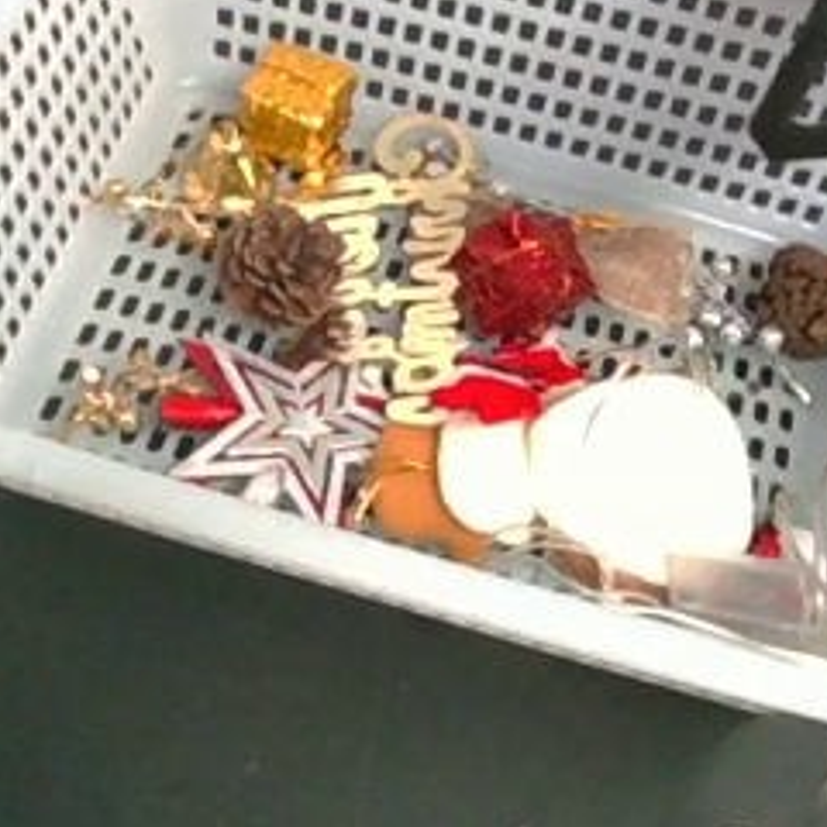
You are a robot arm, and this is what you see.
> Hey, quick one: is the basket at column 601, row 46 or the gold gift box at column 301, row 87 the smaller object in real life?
gold gift box
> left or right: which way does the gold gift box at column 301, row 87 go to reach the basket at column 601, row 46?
right
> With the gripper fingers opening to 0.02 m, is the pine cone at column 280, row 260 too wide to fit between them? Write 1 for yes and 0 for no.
1
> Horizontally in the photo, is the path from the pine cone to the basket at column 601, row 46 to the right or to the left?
right
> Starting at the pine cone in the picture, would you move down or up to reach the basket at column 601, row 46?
up
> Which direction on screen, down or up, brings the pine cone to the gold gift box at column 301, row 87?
up
